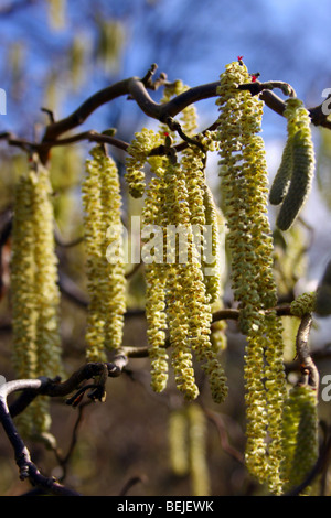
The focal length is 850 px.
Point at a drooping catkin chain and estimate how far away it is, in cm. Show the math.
Pixel: (253, 269)
Opposite edges: (233, 64), (273, 490)
Apparent span = √((273 − 233)² + (490 − 64)²) = 428 px
Actual span ≈ 12.3 cm
Depth = focal length × actual span / apparent span = 850 × 12.3 / 428 = 24.4 cm
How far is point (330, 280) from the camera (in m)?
0.225
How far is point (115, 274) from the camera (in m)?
0.300
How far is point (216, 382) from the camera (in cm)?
24.6
